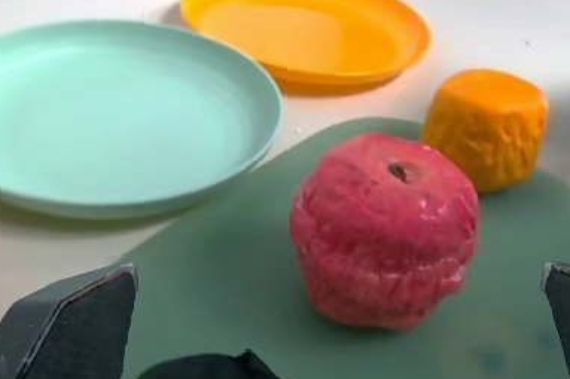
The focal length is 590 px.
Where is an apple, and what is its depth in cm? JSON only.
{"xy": [384, 213], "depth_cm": 20.9}
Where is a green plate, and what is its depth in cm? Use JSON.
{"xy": [76, 119], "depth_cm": 34.0}
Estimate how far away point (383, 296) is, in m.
0.218
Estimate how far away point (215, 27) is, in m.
0.455
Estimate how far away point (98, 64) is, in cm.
38.3
